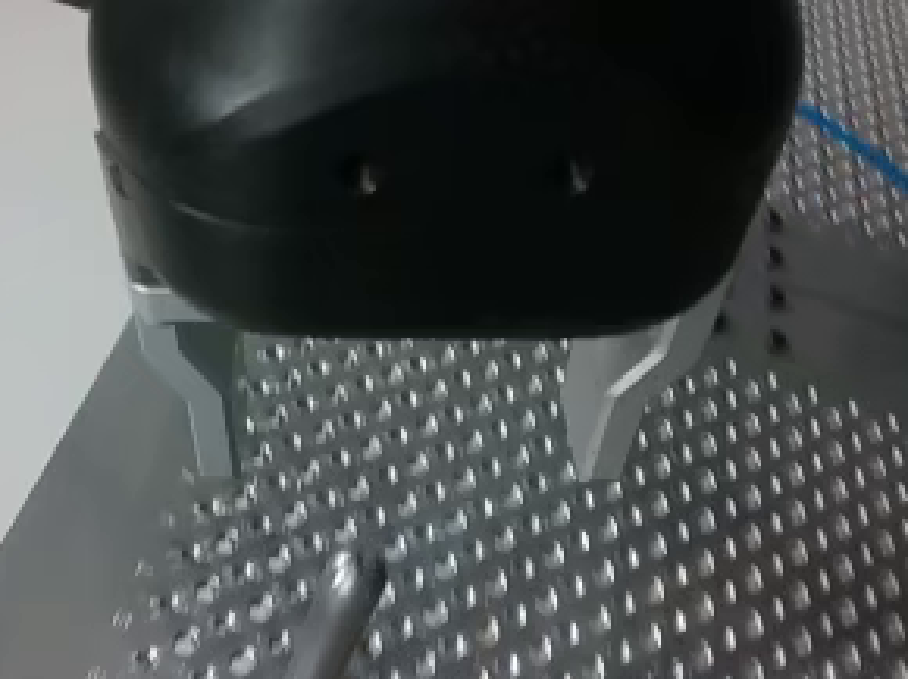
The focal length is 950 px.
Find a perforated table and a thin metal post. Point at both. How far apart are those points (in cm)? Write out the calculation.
Perforated table: at (765, 596), depth ~ 37.8 cm
Thin metal post: at (324, 649), depth ~ 19.5 cm
Difference in the image plane ~ 17.3 cm
Depth difference = 37.8 - 19.5 = 18.3 cm
Distance = sqrt(difference in the image plane**2 + depth difference**2) = sqrt(17.3**2 + 18.3**2) = 25.2 cm
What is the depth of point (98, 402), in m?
0.372
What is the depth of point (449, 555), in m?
0.361
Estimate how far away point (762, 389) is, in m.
0.445
